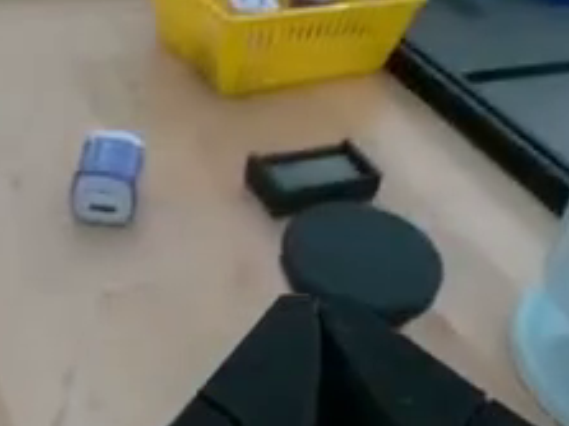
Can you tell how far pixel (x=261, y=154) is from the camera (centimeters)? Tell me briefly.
42.0 centimeters.
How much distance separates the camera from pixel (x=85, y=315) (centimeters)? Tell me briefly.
About 33.3 centimeters from the camera.
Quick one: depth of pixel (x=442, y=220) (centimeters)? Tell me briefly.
43.5 centimeters.
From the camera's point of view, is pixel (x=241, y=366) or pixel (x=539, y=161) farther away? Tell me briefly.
Probably pixel (x=539, y=161).
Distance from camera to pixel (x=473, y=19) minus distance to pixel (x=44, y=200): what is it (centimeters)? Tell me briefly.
Looks like 237.6 centimeters.
